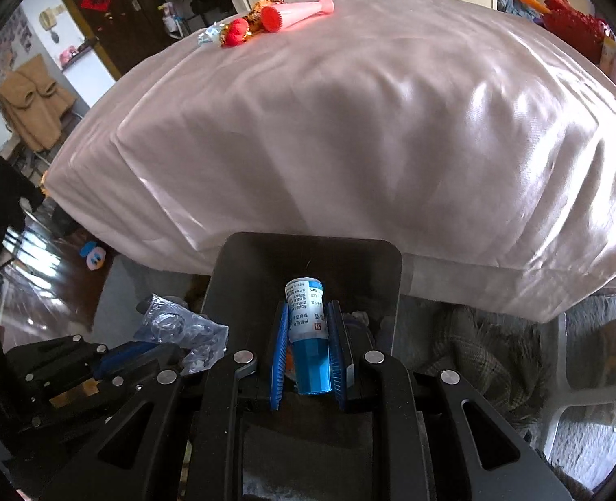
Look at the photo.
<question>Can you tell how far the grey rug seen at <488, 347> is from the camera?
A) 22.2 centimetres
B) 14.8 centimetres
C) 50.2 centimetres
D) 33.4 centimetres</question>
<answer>D)</answer>
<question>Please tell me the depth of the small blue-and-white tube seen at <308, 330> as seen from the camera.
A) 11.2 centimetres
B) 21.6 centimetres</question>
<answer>A)</answer>
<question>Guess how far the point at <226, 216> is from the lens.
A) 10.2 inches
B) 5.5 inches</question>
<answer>A)</answer>
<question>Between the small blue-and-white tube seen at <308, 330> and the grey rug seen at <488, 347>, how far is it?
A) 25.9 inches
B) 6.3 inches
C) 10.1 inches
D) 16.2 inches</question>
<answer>D)</answer>
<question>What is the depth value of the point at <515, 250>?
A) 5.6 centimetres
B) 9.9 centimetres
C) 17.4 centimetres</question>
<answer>C)</answer>
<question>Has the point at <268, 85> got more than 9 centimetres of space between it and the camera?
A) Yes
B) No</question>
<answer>A)</answer>
